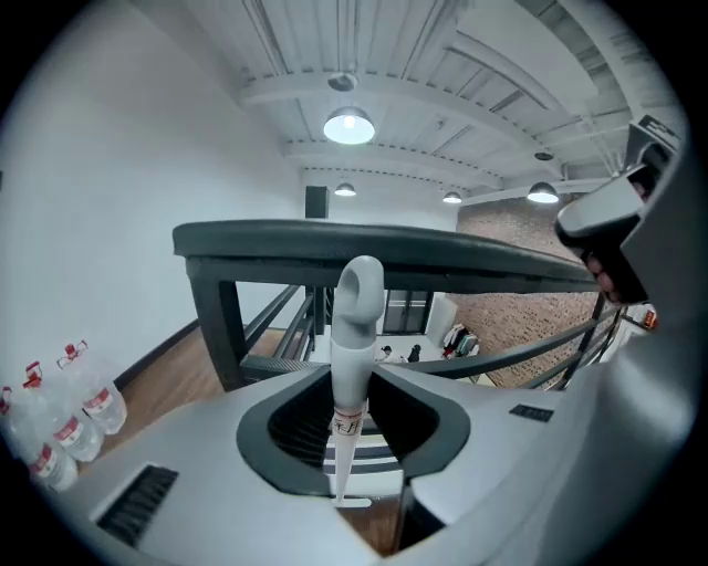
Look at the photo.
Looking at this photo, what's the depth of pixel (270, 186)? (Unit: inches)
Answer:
Somewhere near 108.7 in.
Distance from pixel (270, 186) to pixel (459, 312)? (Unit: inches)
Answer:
~275.5 in
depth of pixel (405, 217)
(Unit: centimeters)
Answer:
545.3 cm from the camera.
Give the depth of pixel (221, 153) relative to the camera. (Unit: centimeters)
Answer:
I'd estimate 134.3 cm.
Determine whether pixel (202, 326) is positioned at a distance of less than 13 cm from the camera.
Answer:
No.
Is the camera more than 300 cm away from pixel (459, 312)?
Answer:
Yes.
